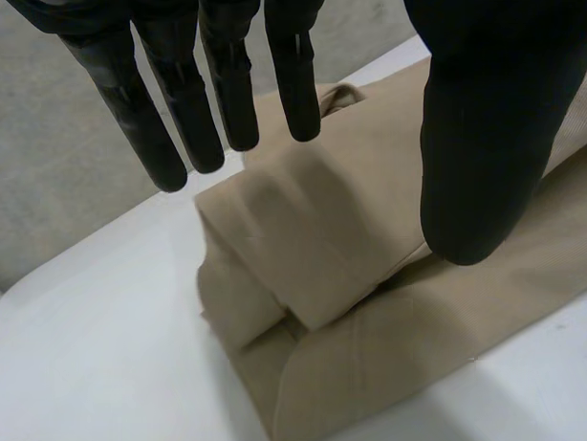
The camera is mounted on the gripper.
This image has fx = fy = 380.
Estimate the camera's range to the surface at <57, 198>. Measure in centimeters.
Around 57.2 cm
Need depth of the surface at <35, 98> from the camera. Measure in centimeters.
Around 52.5 cm
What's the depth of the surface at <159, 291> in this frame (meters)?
Around 0.322 m
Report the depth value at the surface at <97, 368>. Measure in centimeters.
Around 27.6 cm
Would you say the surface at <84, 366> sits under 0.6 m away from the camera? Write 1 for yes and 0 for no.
1
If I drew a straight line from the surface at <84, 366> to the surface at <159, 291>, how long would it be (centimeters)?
Around 7.8 cm
